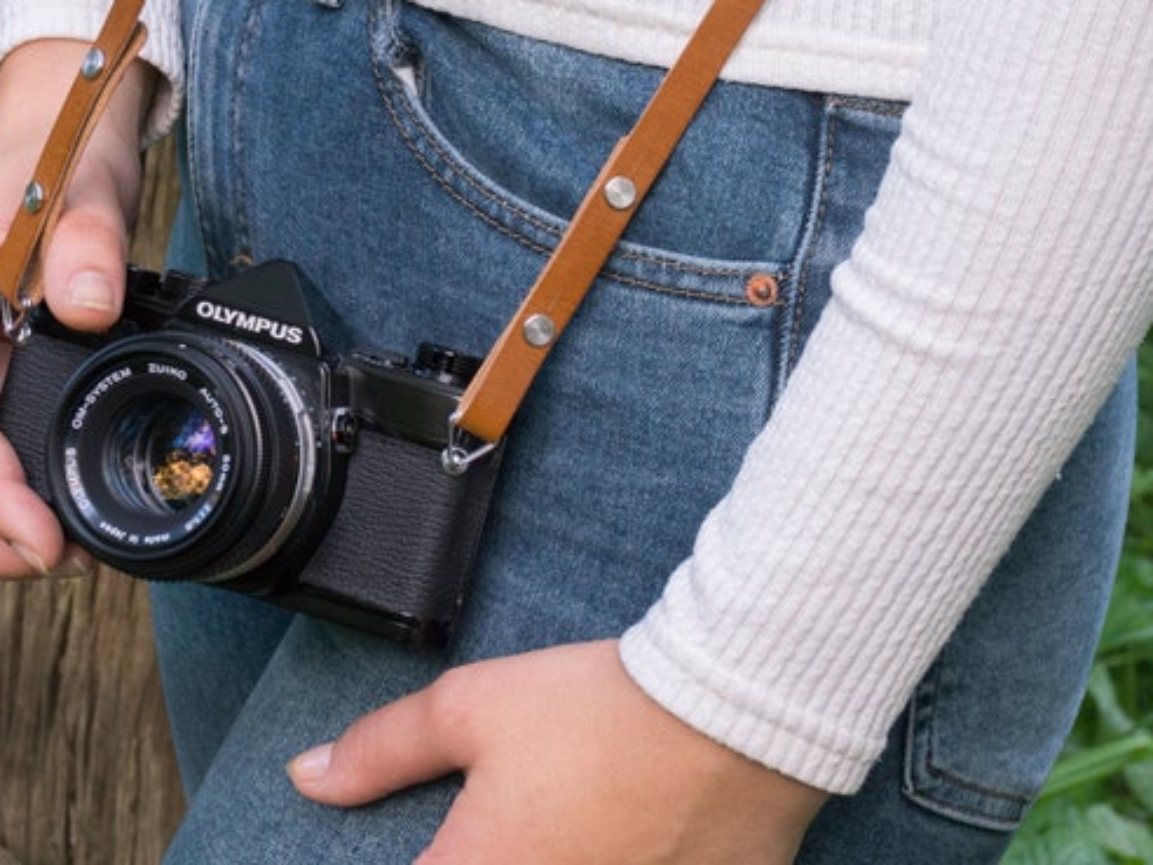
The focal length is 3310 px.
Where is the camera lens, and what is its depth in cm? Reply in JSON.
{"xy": [188, 455], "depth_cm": 86.6}
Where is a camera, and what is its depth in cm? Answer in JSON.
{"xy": [256, 453], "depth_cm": 83.4}
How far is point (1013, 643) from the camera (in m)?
0.840
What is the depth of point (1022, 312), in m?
0.743
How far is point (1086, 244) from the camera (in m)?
0.741
